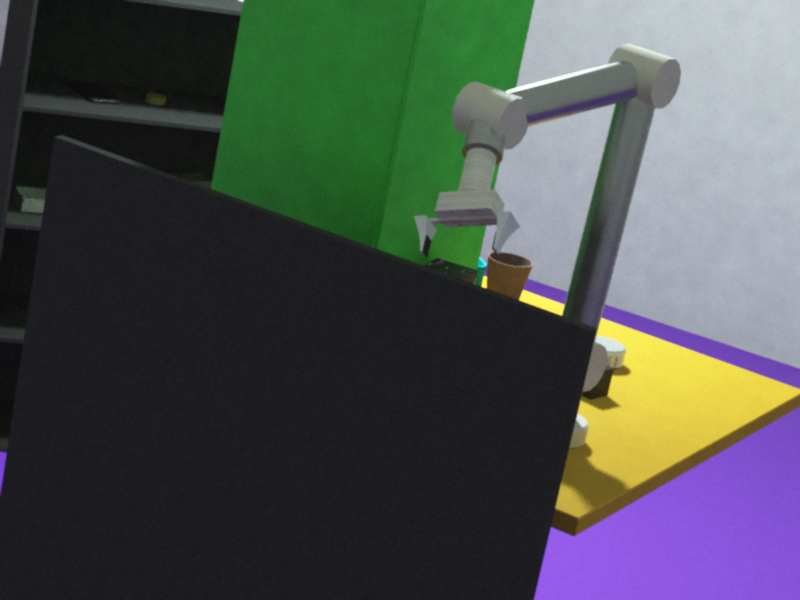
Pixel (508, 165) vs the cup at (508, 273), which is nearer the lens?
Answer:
The cup at (508, 273)
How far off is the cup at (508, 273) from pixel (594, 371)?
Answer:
Around 67 centimetres
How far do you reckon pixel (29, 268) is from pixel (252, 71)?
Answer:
Around 164 centimetres
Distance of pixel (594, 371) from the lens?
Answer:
Around 344 centimetres
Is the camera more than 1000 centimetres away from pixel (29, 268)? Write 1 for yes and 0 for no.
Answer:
0
